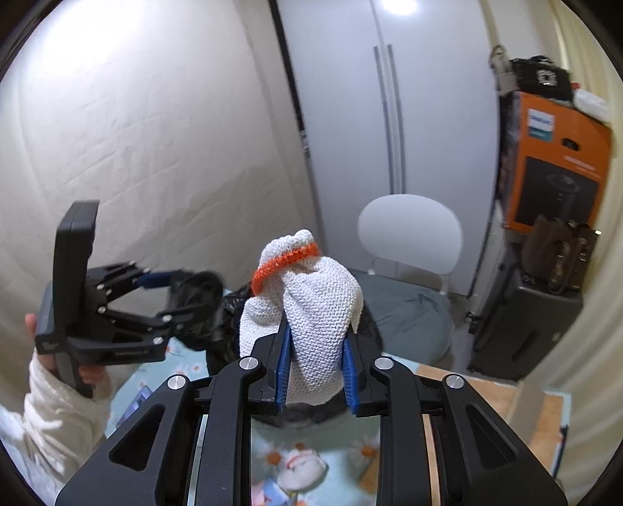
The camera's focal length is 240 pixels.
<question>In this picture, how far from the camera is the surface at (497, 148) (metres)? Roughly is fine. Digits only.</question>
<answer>0.72</answer>
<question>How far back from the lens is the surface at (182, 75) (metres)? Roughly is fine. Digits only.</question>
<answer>0.49</answer>
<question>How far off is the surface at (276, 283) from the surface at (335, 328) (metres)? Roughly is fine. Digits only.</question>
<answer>0.04</answer>
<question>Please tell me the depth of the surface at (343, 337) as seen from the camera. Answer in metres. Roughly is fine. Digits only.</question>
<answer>0.10</answer>
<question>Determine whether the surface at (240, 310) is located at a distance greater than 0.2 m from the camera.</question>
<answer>yes</answer>
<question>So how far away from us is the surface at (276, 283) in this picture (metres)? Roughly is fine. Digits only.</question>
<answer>0.12</answer>
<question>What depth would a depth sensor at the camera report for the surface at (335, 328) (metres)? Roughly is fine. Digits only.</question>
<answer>0.10</answer>
